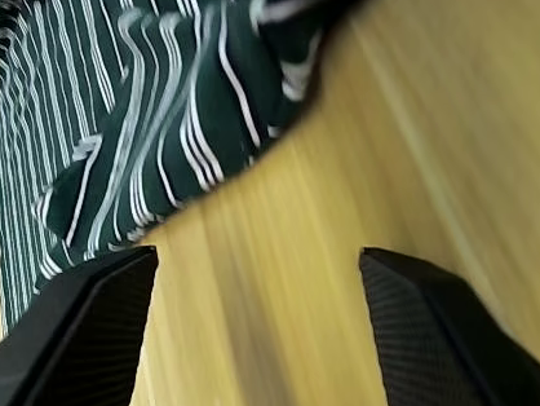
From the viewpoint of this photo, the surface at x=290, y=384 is 4.7 in away.
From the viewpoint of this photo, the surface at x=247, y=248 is 5.3 in away.
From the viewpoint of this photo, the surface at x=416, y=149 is 3.9 in away.
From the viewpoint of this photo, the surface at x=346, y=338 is 4.3 in away.
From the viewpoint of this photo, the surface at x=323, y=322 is 4.5 in away.
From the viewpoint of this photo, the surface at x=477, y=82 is 3.6 in away.
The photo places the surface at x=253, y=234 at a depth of 5.3 in.
